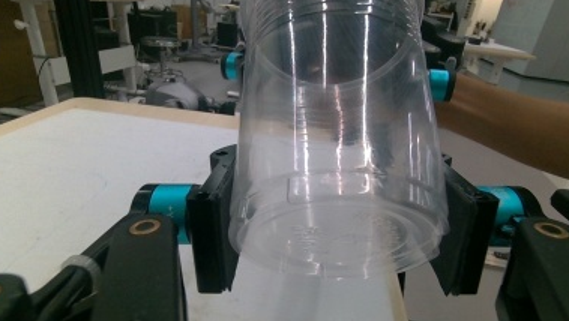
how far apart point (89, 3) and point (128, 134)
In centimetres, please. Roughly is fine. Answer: About 97 centimetres apart.
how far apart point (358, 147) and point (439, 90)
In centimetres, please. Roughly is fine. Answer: About 12 centimetres apart.
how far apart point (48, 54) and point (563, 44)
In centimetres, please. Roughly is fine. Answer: About 583 centimetres apart.
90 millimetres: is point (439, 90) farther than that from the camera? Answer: Yes.
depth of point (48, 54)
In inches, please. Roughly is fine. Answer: Around 73 inches.
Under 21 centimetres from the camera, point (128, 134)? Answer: No.
